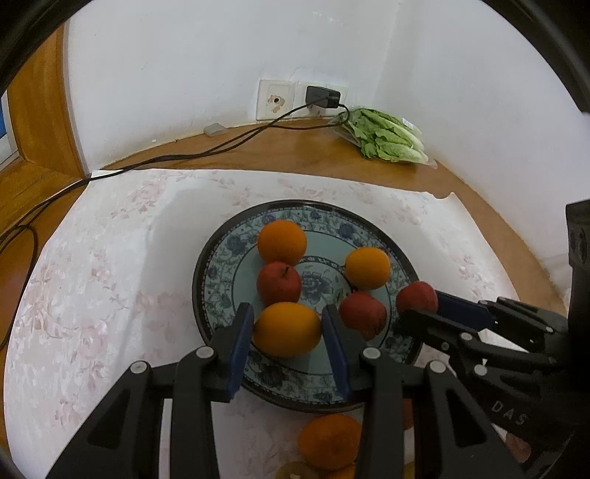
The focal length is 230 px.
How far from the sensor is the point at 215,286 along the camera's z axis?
147mm

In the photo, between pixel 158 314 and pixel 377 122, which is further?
pixel 377 122

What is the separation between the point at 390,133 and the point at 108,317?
50.0 cm

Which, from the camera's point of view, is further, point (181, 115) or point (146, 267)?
point (181, 115)

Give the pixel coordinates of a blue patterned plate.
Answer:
(221,254)

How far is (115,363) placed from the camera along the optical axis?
0.105 metres

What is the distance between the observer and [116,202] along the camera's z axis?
200 millimetres

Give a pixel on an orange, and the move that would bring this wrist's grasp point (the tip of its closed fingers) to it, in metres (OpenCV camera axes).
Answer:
(287, 329), offset (0.001, 0.006, -0.018)

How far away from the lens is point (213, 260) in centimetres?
15.6

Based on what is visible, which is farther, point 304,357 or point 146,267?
point 146,267

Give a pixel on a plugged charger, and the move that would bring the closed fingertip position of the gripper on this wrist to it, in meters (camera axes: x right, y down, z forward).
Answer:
(322,97), offset (0.077, -0.347, 0.249)

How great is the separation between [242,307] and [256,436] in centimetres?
7.9

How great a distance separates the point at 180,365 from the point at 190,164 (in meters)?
0.277

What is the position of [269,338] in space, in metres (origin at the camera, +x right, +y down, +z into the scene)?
(-0.008, 0.046, 0.114)

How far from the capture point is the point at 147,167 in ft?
0.844

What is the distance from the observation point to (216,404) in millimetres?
107

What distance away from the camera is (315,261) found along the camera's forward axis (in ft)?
0.602

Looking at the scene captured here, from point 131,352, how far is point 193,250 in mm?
96

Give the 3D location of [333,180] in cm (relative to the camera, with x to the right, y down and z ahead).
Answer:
(6.3, -9.4, 28.6)

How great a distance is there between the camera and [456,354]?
3.21 inches
